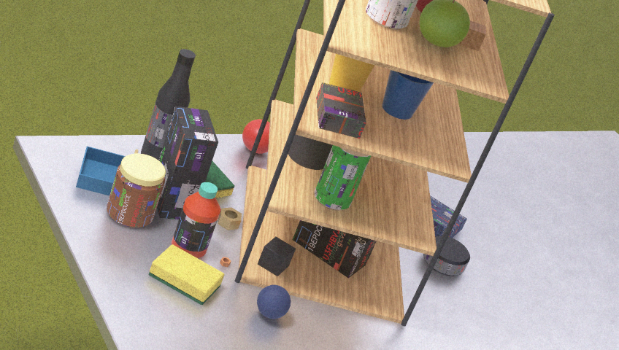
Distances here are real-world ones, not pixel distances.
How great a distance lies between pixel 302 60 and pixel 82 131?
149.2 cm

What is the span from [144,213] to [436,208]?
629 millimetres

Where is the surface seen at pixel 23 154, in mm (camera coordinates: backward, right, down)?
(-2265, -516, -36)

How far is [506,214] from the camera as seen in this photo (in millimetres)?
2626

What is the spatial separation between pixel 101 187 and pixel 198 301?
0.308m

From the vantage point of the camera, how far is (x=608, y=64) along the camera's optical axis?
5.135 m

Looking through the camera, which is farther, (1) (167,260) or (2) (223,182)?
(2) (223,182)

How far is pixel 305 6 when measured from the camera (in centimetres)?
226.0

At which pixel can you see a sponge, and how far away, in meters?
[186,274], 2.081 meters

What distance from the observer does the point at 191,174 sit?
2.192 meters

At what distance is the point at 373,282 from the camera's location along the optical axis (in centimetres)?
226.7

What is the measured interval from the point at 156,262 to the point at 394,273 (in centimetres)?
47.2

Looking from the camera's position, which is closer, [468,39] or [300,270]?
[468,39]

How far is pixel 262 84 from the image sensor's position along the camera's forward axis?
408.9cm

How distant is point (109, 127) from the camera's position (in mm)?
3602

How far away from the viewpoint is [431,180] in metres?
2.640

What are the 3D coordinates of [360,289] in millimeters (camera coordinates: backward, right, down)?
(-2236, 90, 205)

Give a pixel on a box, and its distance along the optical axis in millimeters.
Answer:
(185, 158), 2168 millimeters
